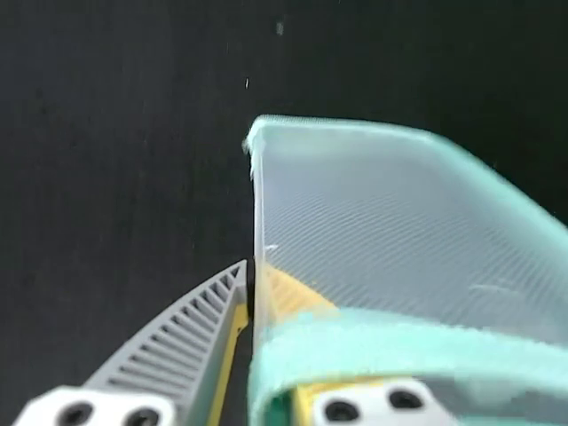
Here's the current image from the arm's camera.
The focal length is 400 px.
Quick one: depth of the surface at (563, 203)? Its depth is about 27.7 centimetres.
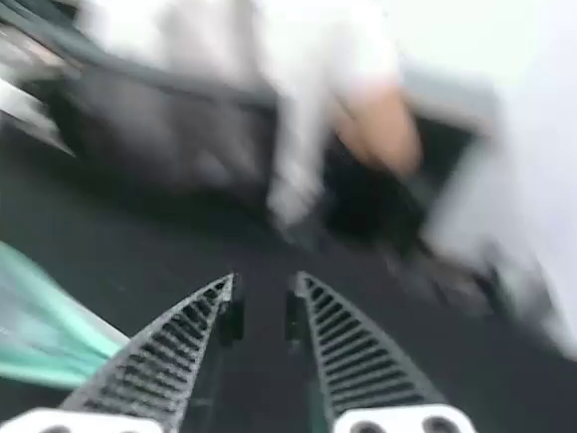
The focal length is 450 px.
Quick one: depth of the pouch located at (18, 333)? Its depth is about 35.0 centimetres.
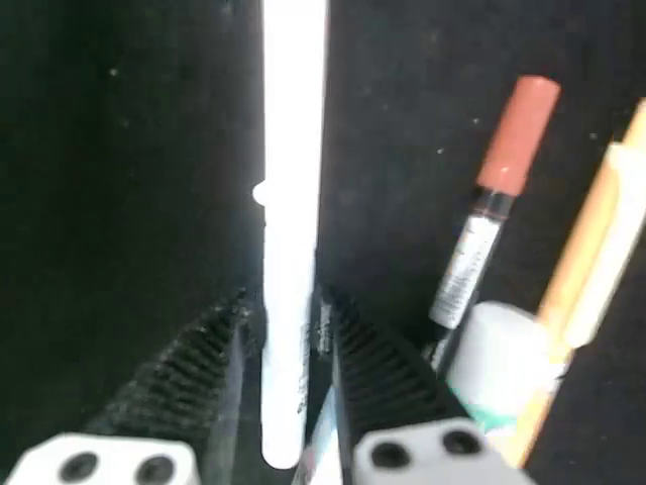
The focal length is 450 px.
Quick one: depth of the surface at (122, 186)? Its depth is about 11.6 centimetres.
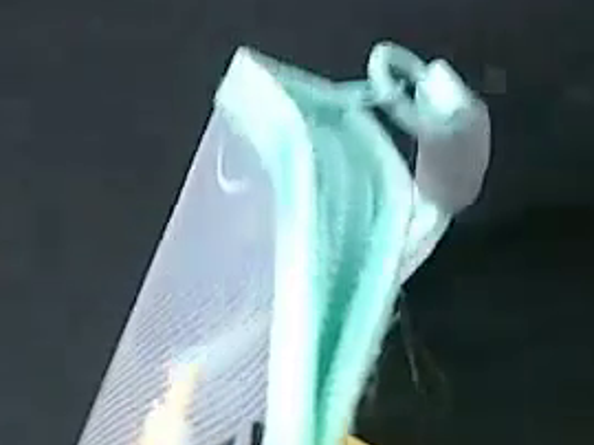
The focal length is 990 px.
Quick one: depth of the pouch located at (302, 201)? Its depth is about 13.0 centimetres.
